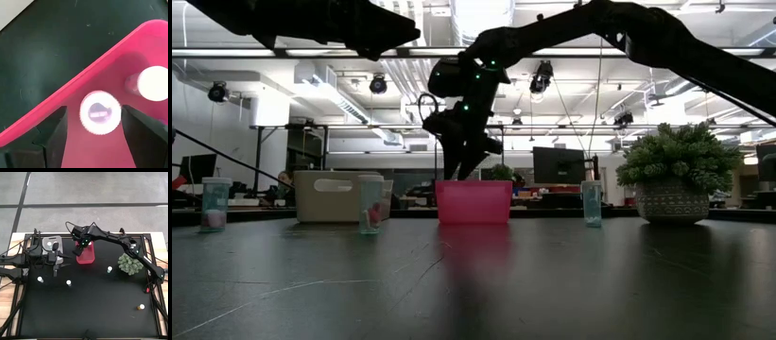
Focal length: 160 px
What's the sideways correction so the jaws line up with the red bin at pixel column 88, row 83? 0.4 cm to the left
How far is the white-capped medicine bottle at pixel column 99, row 112 from the end of the gripper fingers? about 0.5 cm
How far forward until the jaws are level with the red bin at pixel column 88, row 83? about 6.6 cm
